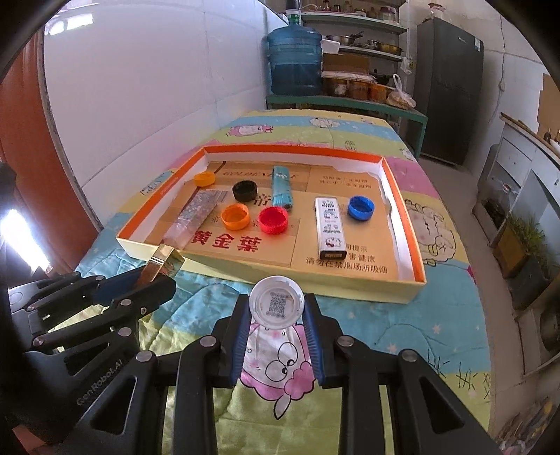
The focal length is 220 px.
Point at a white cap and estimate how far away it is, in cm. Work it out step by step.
Pixel: (277, 300)
Edge pixels: (249, 302), (304, 302)
Size in pixels = 304 - 249 = 55 px
Physical size ≈ 3.0 cm
Distance = focal length × physical size / size in pixels = 220 × 3.0 / 55 = 12.0 cm
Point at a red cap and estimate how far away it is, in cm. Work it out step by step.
Pixel: (273, 218)
Edge pixels: (258, 220), (287, 220)
Size in pixels = 287 - 258 = 29 px
Physical size ≈ 3.1 cm
Distance = focal length × physical size / size in pixels = 220 × 3.1 / 29 = 23.5 cm
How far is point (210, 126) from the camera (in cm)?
50.5
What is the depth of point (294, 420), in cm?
10.8
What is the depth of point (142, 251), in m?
0.189
